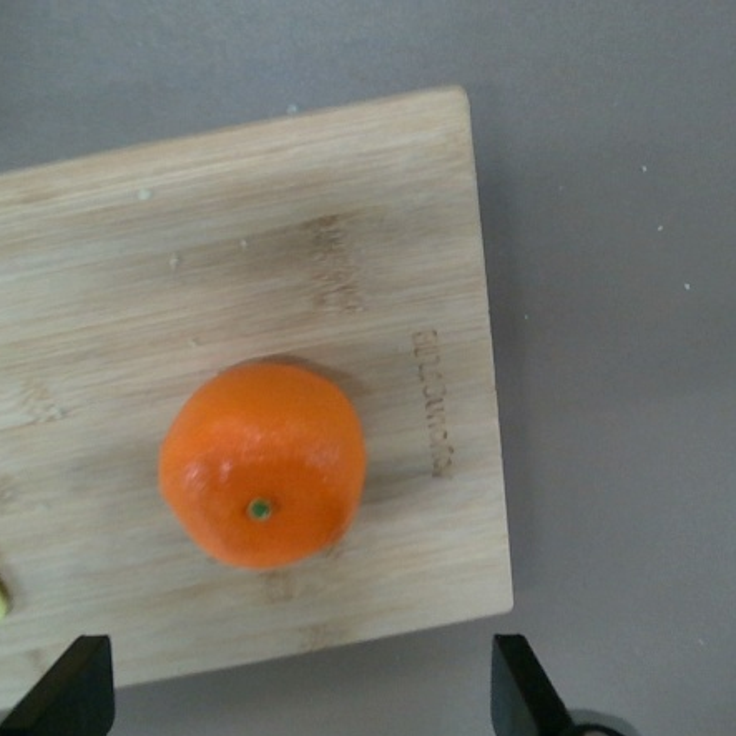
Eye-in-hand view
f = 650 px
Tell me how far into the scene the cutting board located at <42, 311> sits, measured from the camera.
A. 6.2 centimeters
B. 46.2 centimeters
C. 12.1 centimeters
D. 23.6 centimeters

D

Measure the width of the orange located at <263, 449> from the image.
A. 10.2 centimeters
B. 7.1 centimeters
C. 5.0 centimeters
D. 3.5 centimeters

B

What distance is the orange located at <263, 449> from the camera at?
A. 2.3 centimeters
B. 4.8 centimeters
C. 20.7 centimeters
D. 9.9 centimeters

C

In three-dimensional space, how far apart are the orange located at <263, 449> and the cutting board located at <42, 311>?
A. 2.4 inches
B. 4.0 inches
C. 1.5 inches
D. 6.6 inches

B

